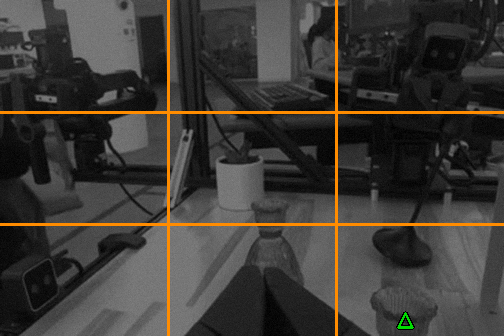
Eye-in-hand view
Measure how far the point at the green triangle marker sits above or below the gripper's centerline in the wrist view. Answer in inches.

Down 3.9 inches.

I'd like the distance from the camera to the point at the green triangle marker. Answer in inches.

Roughly 10.5 inches.

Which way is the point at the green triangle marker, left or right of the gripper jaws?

Right.

